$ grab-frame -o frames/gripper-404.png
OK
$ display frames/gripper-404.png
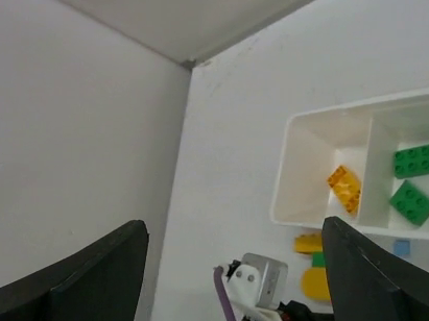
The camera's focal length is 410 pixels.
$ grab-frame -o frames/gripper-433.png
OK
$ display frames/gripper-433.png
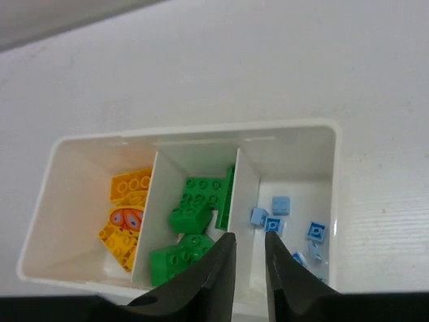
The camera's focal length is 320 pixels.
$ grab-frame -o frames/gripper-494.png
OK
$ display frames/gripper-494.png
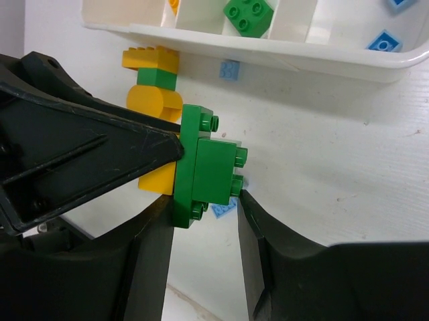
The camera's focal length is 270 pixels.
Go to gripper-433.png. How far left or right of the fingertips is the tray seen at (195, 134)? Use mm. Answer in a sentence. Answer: The horizontal offset in the image from the tool tip to the tray seen at (195, 134) is 51 mm to the left.
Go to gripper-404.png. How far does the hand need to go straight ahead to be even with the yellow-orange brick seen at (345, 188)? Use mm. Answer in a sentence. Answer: The forward offset of the yellow-orange brick seen at (345, 188) from the gripper's fingertips along the gripper's axis is 238 mm.
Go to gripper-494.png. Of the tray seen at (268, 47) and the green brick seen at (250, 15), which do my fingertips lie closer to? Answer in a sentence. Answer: Out of the tray seen at (268, 47) and the green brick seen at (250, 15), the TCP is closer to the tray.
